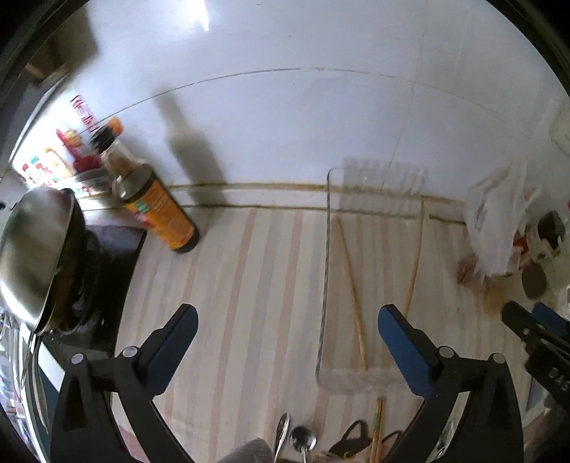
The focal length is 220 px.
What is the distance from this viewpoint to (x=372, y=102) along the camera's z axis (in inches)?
7.74

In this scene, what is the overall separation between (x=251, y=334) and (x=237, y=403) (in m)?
0.110

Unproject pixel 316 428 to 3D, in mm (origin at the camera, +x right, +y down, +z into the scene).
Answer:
(40, 256, 215)

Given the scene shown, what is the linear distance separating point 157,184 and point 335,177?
0.255 metres

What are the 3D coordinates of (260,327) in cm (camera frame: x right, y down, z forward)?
(-3.7, 12.2, 29.2)

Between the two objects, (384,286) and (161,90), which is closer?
(161,90)

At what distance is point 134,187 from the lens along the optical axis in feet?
0.706

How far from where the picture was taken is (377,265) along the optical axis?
31.7 cm

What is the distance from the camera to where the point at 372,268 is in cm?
31.5

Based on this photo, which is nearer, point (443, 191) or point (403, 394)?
point (403, 394)

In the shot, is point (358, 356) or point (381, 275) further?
point (381, 275)

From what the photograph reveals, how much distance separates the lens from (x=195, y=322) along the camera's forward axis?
9.5cm

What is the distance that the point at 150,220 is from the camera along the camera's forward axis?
0.260m

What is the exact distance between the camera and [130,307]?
0.313m

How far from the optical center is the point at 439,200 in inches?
12.18

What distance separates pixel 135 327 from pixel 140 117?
13.53 inches

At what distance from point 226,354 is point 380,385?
22.4 centimetres

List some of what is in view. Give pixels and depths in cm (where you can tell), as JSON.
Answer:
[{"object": "steel pot", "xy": [35, 256]}, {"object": "soy sauce bottle", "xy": [156, 210], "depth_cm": 25.4}, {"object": "clear plastic tray", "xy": [325, 271]}]
